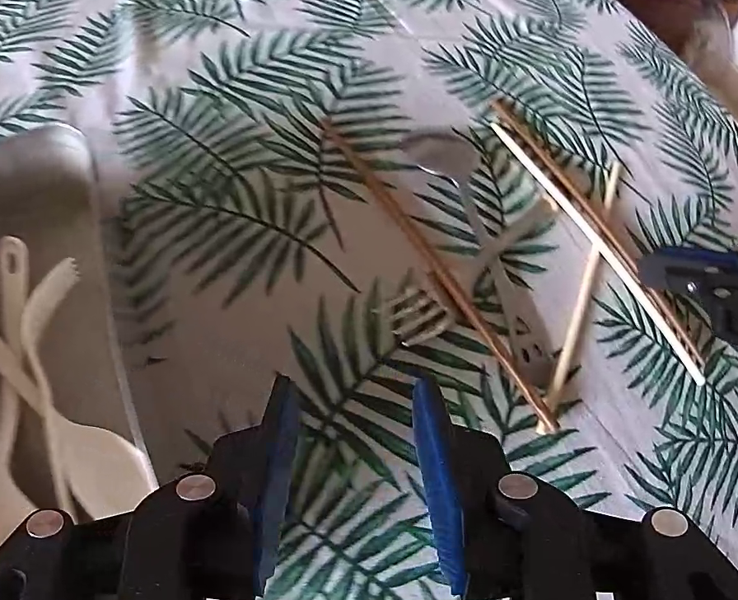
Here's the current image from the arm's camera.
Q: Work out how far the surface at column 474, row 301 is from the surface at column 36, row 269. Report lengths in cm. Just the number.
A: 21.2
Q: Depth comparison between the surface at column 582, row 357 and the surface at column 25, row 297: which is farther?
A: surface at column 582, row 357
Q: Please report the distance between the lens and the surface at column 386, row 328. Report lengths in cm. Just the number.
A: 22.4
